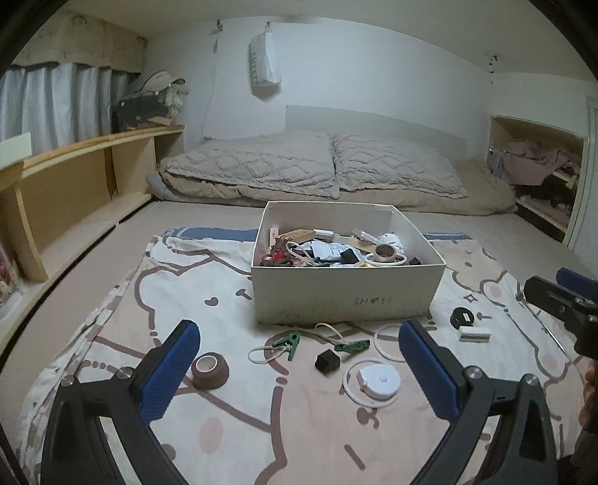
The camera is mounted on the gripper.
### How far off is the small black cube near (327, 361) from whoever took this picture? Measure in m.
0.269 m

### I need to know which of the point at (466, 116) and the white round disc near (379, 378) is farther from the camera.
the point at (466, 116)

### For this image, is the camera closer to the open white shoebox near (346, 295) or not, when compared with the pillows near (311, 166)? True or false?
true

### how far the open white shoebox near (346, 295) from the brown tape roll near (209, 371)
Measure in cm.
21.7 cm

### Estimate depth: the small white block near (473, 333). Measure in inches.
11.8 in

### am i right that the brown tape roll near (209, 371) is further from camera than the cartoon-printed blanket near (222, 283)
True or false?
false

